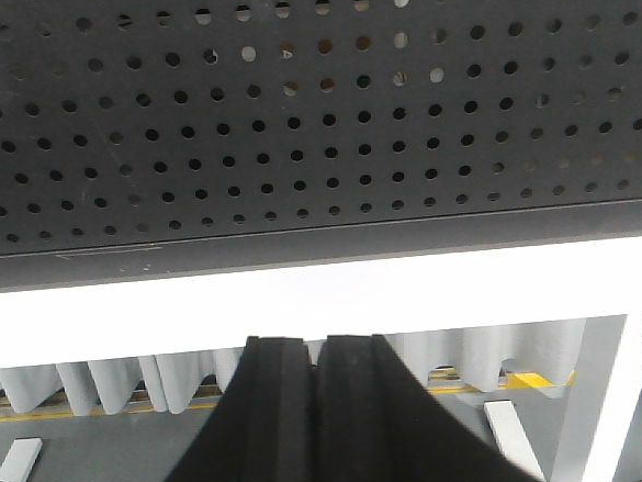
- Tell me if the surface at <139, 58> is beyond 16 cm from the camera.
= yes
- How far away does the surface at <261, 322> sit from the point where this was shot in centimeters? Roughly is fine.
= 28
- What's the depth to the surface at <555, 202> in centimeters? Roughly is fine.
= 27
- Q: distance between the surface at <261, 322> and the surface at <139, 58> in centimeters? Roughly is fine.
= 14
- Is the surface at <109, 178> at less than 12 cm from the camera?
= no
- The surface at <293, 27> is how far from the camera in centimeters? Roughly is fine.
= 22
